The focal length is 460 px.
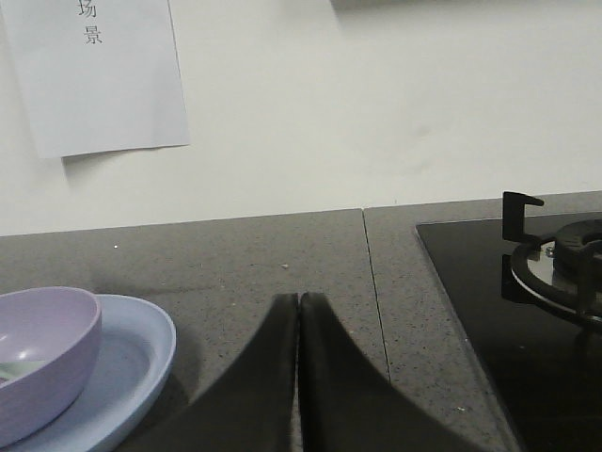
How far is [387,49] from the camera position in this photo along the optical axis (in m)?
0.62

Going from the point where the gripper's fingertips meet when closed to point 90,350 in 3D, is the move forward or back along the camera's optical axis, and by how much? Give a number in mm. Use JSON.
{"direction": "forward", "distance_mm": 155}

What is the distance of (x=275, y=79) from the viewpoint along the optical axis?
25.39 inches

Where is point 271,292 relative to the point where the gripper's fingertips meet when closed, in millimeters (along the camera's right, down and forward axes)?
(-30, 47, 317)

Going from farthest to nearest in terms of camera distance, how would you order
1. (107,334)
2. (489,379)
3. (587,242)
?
(587,242)
(107,334)
(489,379)

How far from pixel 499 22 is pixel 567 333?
43.6cm

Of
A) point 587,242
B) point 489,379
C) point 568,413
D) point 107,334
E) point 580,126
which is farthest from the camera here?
point 580,126

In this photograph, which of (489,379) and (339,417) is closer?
(339,417)

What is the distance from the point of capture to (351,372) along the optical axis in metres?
0.08

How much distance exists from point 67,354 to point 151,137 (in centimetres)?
47.7

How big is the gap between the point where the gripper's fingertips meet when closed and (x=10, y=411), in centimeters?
20.9

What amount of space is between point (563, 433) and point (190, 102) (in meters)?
0.59

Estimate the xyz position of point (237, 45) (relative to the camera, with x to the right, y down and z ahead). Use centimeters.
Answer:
(-8.9, -22.6, 63.9)

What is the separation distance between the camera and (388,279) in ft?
1.42

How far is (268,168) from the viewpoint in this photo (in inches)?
26.81

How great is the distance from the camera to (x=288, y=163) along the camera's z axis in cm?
67.6

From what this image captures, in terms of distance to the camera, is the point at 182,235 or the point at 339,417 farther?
the point at 182,235

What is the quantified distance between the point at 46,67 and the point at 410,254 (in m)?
0.56

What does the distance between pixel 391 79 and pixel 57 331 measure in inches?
19.29

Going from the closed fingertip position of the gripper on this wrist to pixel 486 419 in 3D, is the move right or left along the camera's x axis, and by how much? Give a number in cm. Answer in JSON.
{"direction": "right", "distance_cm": 9.6}

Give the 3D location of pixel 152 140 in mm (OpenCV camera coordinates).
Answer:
(-220, -103, 685)

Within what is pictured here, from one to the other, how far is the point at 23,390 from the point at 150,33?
1.736 feet

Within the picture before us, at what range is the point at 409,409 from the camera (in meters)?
0.07

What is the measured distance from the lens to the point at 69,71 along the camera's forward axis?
2.159 feet

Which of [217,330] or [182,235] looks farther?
[182,235]

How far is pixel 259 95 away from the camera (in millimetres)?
654

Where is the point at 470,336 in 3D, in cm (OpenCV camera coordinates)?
(11.5, 8.7, 32.1)
